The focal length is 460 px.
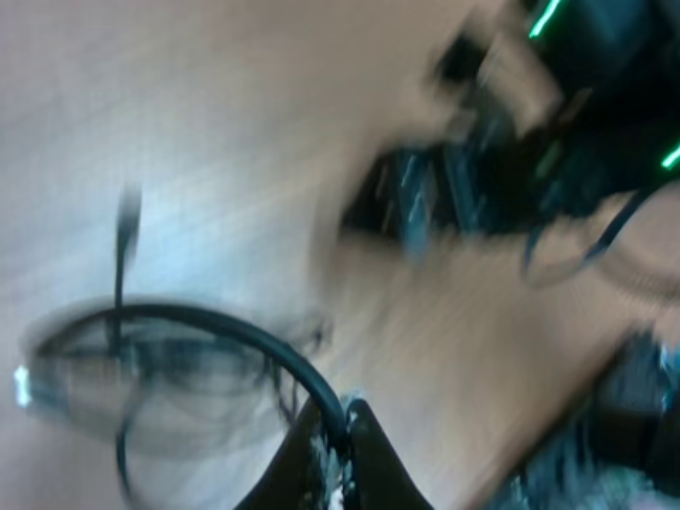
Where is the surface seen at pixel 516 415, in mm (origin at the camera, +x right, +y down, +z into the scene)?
(173, 158, 449)

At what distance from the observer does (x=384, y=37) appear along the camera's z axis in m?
0.472

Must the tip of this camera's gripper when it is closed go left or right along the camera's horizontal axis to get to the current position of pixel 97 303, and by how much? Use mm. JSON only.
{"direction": "left", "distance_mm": 172}

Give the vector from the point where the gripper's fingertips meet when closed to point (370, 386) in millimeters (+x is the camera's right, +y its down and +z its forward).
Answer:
(26, 79, 301)

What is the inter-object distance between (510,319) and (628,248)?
0.215m

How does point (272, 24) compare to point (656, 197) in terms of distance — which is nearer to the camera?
point (272, 24)

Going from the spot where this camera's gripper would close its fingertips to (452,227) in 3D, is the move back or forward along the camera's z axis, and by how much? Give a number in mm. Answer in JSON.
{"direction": "forward", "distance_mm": 168}

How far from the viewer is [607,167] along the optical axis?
22.3 cm

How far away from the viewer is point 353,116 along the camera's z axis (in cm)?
43.9

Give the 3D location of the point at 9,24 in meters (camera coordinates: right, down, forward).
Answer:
(-0.244, -0.170, 0.339)

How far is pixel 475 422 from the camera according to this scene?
0.429 meters

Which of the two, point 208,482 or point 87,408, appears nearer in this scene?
point 87,408

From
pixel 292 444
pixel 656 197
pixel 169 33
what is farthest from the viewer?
pixel 656 197

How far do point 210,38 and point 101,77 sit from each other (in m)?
0.097

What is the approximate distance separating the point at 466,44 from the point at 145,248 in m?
0.267

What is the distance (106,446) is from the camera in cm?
31.3

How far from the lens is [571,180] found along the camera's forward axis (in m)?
0.235

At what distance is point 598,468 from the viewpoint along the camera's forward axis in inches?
16.05

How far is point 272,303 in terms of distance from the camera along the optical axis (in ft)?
1.233

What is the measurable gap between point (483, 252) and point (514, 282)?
4.8 cm

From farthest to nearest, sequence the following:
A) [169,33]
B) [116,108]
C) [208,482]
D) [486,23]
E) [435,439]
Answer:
[486,23] > [435,439] > [169,33] > [116,108] > [208,482]

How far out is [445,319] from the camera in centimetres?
43.7

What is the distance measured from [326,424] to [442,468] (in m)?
0.377

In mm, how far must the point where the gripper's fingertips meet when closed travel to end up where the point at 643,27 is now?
203

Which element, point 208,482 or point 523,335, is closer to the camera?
point 208,482

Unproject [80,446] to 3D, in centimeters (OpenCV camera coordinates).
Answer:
(-17.4, 12.9, 30.7)

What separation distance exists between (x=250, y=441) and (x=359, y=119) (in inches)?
11.78
